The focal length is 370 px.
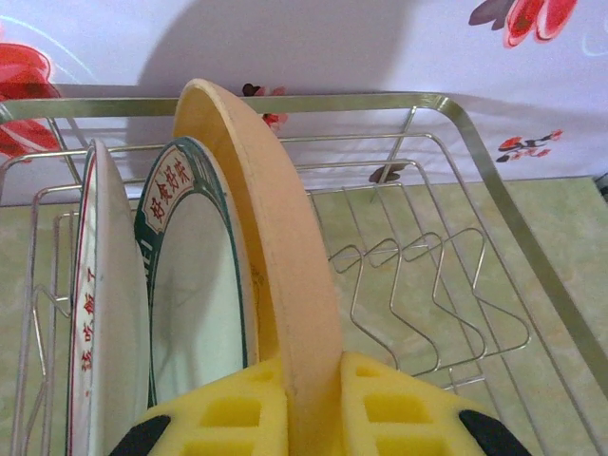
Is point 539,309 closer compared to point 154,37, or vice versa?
point 154,37

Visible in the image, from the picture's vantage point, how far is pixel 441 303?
317 mm

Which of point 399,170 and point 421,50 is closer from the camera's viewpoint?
point 421,50

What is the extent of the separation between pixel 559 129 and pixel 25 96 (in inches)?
16.38

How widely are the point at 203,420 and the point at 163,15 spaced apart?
0.19m

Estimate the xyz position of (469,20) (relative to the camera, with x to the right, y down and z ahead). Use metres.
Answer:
(0.098, -0.126, 0.221)

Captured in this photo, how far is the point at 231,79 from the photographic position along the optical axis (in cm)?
22.5

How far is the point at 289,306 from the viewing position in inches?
2.95

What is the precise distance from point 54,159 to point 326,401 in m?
0.26

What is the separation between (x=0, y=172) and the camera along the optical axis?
0.22 meters

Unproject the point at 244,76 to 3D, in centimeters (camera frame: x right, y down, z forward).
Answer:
(-3.8, -9.3, 22.5)

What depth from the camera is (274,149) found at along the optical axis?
9.8cm

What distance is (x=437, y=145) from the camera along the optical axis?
32.2cm

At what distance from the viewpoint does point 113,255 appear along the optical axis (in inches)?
4.12

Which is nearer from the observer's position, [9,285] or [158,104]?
[158,104]

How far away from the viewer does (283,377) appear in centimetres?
7.2

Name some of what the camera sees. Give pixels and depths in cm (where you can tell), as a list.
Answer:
- wire dish rack (446, 286)
- orange-yellow plate (271, 237): 7.8 cm

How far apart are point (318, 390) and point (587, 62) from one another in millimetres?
324
